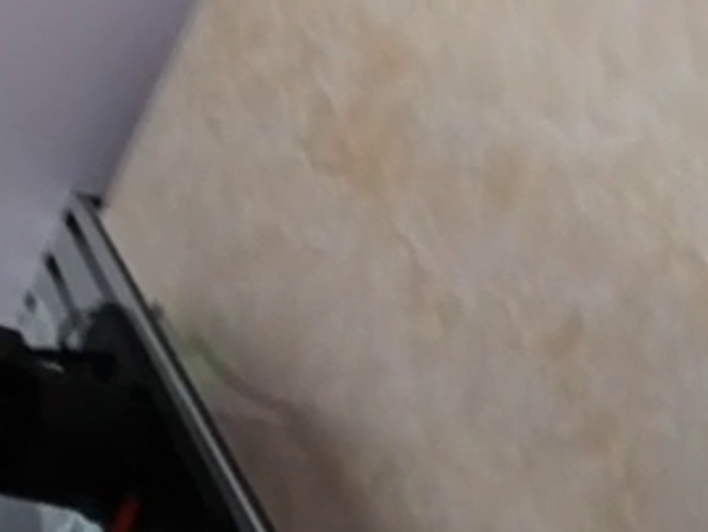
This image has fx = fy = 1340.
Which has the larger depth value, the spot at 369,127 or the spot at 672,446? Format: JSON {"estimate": "spot at 369,127"}
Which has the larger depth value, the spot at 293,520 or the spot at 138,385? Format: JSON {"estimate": "spot at 138,385"}
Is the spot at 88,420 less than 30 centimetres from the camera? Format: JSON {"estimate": false}
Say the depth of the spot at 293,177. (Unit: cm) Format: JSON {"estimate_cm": 58.8}
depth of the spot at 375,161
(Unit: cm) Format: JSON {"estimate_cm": 53.6}
